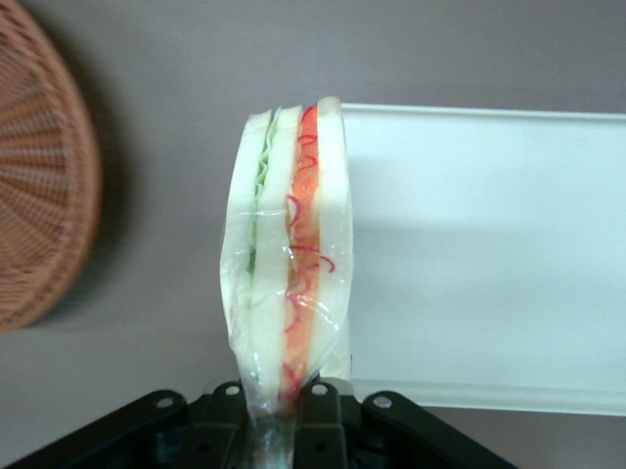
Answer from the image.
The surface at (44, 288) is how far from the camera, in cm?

28.8 cm

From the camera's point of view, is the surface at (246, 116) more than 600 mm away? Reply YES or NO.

NO

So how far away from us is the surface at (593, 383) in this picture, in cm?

34.7 cm

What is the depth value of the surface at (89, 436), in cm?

9.6 cm

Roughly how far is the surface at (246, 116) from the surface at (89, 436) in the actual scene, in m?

0.259 m

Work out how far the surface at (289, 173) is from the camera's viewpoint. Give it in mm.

155 mm

